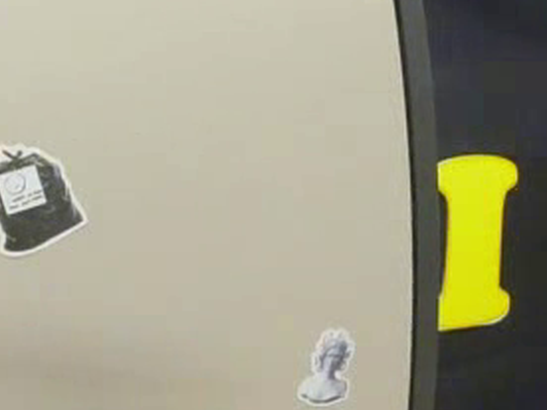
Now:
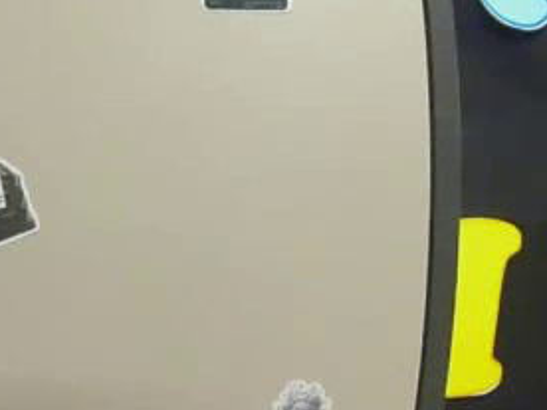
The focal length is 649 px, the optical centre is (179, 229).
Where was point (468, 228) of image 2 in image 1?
[453, 169]
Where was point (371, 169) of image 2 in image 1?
[369, 129]
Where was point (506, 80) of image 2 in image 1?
[489, 23]
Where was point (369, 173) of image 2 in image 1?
[368, 132]
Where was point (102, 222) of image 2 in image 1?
[142, 192]
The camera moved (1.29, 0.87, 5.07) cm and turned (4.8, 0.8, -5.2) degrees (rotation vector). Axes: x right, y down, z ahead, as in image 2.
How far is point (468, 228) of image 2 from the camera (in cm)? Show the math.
Same point in image 1: (453, 169)
Lens distortion: too large to triangulate
Depth by eye ≈ 84.5 cm
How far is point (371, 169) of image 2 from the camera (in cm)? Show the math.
Same point in image 1: (369, 129)
Lens distortion: too large to triangulate
Depth by eye ≈ 31.8 cm
